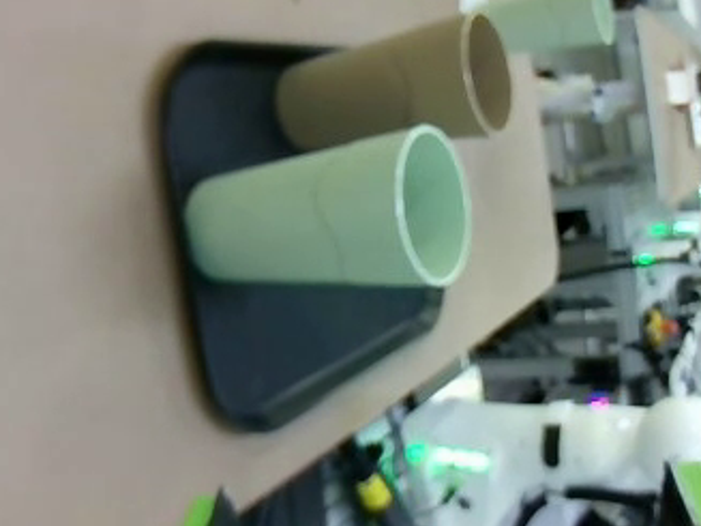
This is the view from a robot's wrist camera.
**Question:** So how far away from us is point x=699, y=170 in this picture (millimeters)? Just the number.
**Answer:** 2542

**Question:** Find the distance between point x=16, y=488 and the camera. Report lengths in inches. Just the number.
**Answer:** 14

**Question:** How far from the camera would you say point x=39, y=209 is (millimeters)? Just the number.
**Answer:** 391

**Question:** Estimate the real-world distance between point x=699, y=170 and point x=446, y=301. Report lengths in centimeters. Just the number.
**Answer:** 212

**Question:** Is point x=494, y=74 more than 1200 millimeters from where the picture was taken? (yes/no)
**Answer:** No

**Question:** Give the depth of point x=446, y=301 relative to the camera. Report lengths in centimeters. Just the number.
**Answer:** 78

